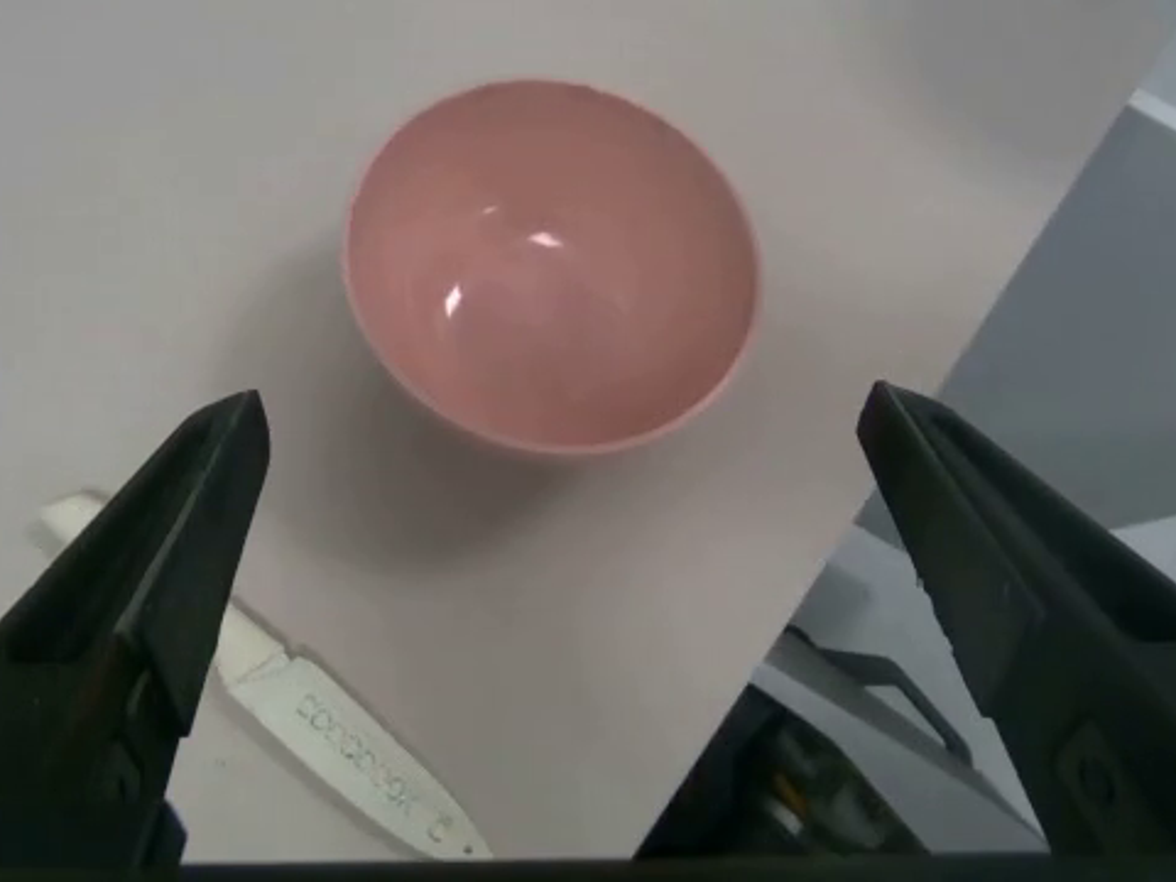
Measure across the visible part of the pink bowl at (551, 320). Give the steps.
Physical size ≈ 13.2 cm
Edges: (551, 82), (551, 452)
Size in the image = 452 - 82 = 370 px
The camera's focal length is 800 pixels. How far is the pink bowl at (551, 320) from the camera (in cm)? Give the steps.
Distance from the camera = focal length · physical size / size in the image = 800 · 13.2 / 370 = 28.5 cm
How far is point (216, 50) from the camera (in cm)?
31.9
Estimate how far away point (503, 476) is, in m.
0.289
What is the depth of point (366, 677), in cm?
26.2
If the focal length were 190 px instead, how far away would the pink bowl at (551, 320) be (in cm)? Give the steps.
Distance from the camera = focal length · physical size / size in the image = 190 · 13.2 / 370 = 6.8 cm
